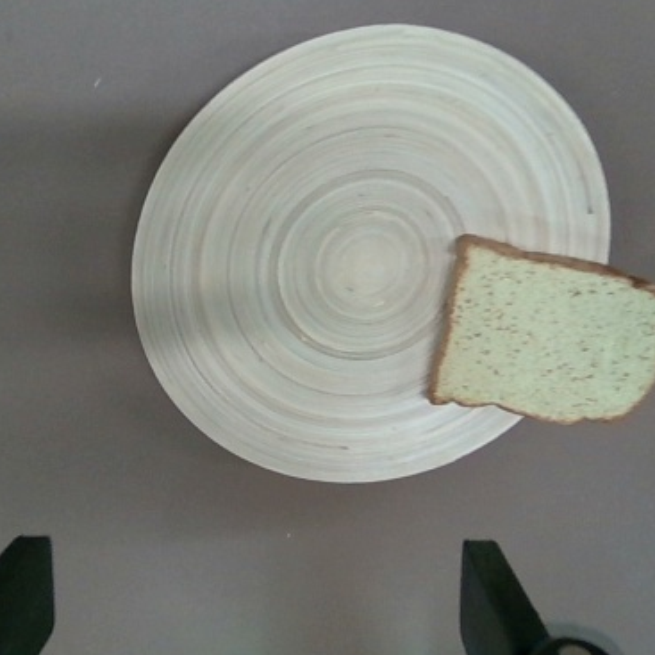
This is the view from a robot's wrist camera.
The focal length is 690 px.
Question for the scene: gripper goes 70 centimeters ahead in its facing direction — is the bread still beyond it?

Nope.

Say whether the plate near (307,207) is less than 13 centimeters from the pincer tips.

Nope.

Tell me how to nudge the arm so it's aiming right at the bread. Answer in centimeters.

Right by 17.0 centimeters, then up by 0.8 centimeters.

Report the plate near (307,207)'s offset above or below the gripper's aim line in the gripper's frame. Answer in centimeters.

Up by 9.0 centimeters.

